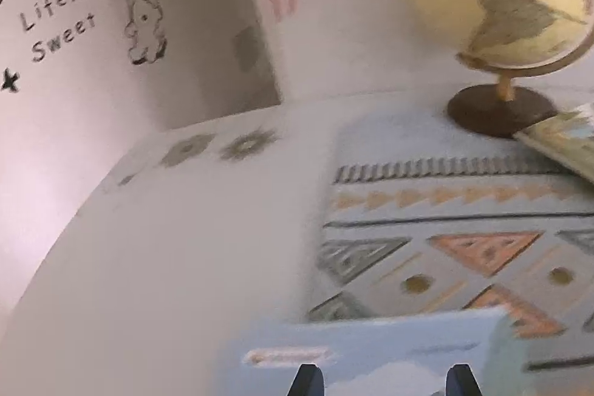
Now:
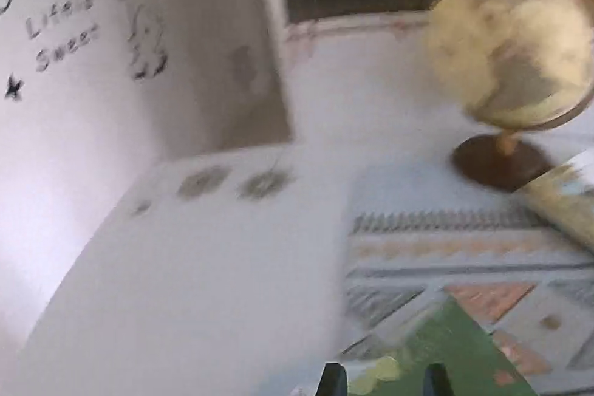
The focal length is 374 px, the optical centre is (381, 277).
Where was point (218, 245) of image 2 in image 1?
[192, 207]
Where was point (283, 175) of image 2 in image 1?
[266, 135]
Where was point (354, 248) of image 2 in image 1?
[333, 200]
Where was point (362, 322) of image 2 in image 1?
[336, 276]
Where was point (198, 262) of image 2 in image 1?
[171, 226]
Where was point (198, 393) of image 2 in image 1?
[155, 362]
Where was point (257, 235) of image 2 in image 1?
[233, 194]
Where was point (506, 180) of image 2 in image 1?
[505, 125]
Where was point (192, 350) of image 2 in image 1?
[154, 316]
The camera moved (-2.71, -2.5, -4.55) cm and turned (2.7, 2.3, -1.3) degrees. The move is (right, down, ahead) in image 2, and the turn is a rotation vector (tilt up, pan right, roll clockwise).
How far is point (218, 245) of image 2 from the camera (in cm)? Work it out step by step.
Same point in image 1: (192, 207)
Lens distortion: too large to triangulate
Depth ~ 39.7 cm
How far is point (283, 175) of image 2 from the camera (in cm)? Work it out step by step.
Same point in image 1: (266, 135)
Lens distortion: too large to triangulate
Depth ~ 49.0 cm
